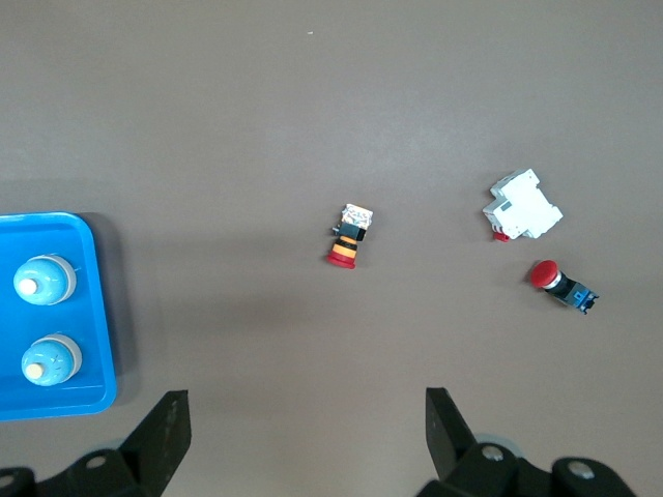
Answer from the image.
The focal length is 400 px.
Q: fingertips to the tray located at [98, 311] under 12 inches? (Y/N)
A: N
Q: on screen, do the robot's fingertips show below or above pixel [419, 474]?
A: above
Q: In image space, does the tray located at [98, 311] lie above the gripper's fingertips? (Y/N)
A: Y
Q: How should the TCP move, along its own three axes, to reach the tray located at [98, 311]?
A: left by 10.9 inches, down by 2.1 inches, forward by 12.9 inches
